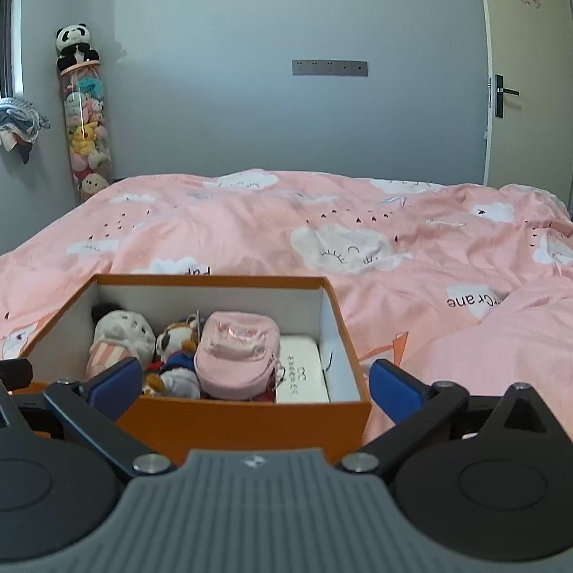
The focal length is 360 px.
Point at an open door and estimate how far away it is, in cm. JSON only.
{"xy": [524, 81], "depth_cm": 135.7}
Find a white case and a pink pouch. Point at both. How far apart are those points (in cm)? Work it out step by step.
White case: at (301, 374), depth ≈ 37.7 cm
Pink pouch: at (237, 353), depth ≈ 36.7 cm
Gap in the image plane ≈ 7.4 cm
Depth gap = 37.7 − 36.7 = 1.0 cm
Distance = √(gap in the image plane² + depth gap²) = √(7.4² + 1.0²) = 7.5 cm
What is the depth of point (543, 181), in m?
1.60
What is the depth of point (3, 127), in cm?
130.9
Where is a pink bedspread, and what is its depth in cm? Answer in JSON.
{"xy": [382, 242], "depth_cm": 66.2}
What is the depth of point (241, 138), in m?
1.94
